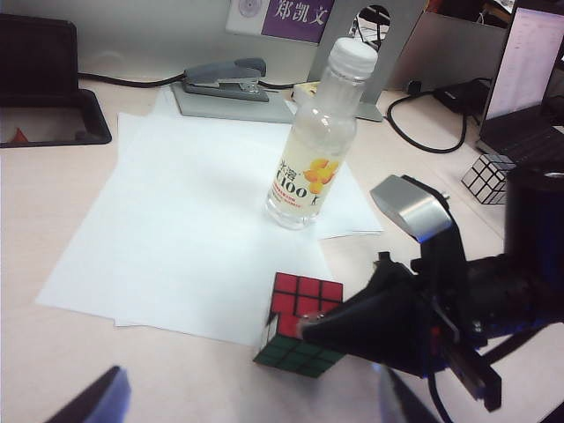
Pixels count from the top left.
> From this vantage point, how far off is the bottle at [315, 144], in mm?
379 millimetres
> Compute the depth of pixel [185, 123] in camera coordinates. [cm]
53.8 centimetres
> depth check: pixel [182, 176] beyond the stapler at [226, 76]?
No
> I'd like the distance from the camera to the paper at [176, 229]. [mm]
402 millimetres
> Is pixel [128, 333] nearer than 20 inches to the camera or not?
Yes
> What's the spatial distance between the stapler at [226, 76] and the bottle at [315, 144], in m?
0.287 metres
